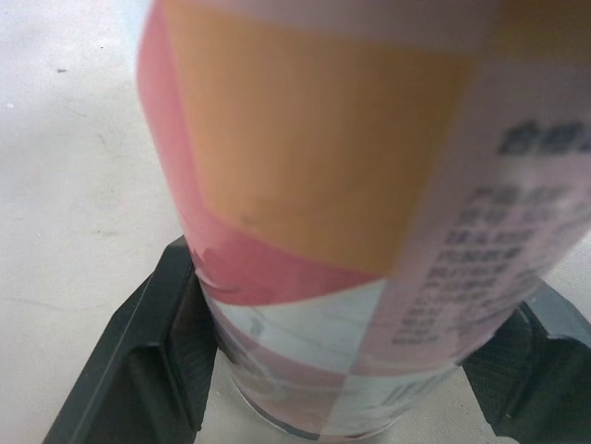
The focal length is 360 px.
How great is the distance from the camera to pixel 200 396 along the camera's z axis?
6.8 centimetres

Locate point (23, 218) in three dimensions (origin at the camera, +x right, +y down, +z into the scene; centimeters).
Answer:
(-8.7, 0.0, 11.3)

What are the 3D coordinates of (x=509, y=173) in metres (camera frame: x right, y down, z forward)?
(0.024, -0.005, 0.041)

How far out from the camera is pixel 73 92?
156mm

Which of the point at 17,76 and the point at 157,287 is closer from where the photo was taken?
the point at 157,287

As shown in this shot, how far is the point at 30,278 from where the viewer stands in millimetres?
102

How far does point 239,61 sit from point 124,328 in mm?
45

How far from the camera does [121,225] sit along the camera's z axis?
0.376 feet

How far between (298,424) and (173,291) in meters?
0.037

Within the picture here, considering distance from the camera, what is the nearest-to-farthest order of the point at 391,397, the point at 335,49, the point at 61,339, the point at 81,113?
1. the point at 335,49
2. the point at 391,397
3. the point at 61,339
4. the point at 81,113

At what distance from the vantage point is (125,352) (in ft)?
0.184

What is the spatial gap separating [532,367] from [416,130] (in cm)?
4.9

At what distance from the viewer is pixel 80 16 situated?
19.1 cm

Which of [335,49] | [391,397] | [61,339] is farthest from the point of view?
[61,339]

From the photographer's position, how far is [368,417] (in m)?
0.067

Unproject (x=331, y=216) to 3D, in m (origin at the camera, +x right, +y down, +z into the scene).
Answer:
(0.004, 0.000, 0.046)

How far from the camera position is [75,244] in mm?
109

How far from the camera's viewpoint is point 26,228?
112 mm

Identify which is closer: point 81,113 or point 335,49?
point 335,49

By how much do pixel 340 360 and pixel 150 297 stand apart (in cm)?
3.4

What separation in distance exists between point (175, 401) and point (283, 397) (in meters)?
0.019

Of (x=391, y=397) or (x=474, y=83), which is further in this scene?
(x=391, y=397)
